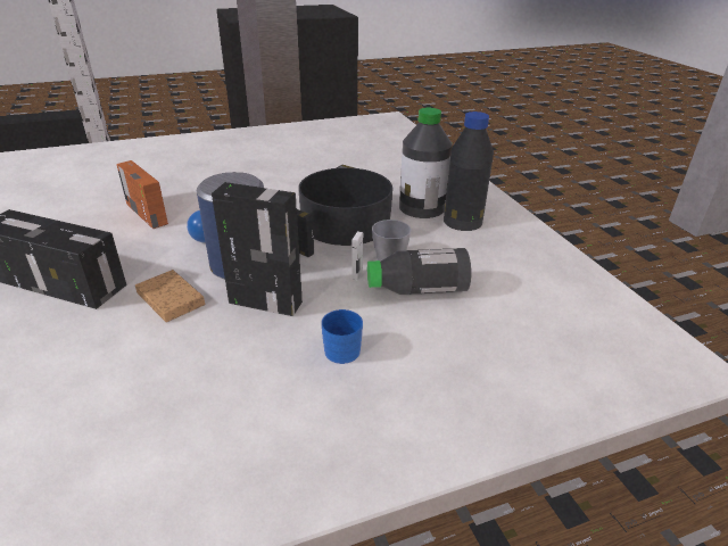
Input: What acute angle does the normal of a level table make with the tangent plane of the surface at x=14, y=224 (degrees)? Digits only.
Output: 90
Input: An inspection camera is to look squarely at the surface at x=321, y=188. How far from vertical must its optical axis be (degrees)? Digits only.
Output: 88
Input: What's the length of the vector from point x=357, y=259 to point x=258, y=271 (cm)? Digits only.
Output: 12.1
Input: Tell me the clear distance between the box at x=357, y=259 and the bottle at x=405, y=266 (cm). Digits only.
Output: 1.3
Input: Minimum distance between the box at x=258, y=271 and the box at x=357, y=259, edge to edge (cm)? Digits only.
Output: 7.2
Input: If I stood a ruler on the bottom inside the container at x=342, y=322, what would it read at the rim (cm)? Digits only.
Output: 3.1
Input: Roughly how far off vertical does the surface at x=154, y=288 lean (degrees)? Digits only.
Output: 90
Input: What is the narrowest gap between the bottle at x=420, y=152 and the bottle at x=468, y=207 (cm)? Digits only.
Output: 0.7
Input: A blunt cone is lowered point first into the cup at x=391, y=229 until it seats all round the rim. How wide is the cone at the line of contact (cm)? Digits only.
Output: 4.5
